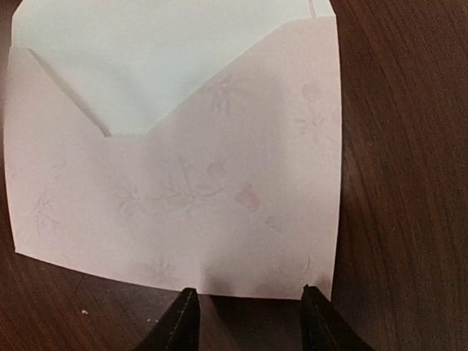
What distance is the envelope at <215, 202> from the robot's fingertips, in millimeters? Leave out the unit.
40

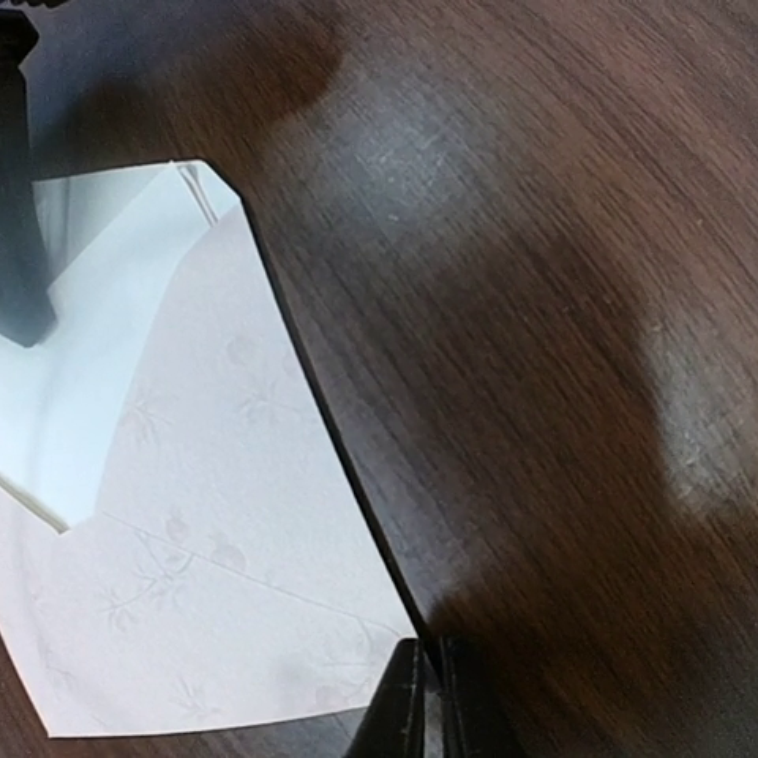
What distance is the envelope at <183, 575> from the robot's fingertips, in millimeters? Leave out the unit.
62

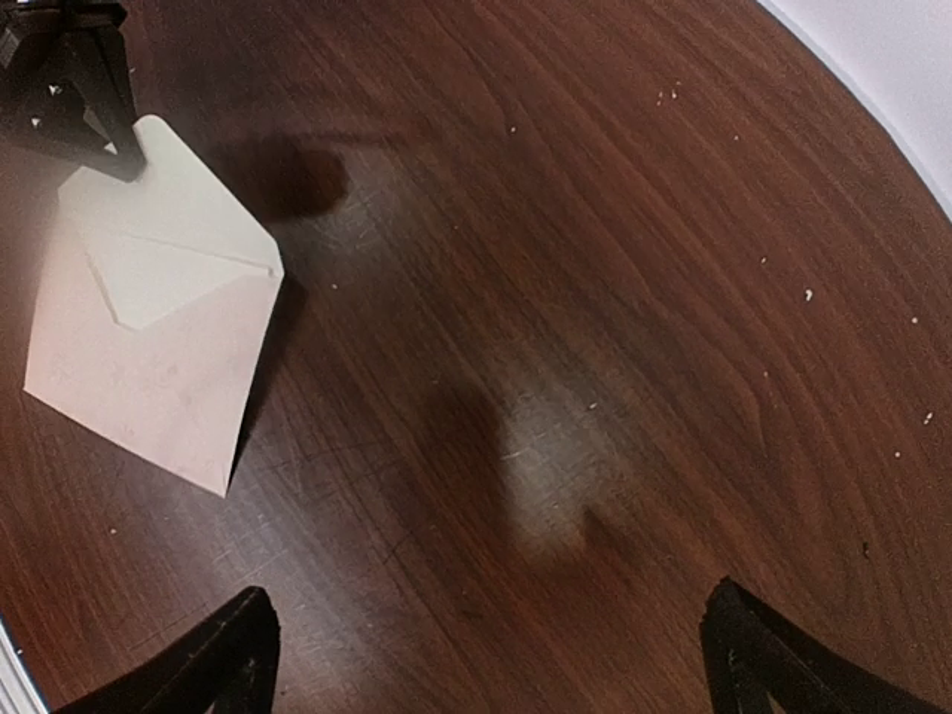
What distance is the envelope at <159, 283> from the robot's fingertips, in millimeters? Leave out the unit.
233

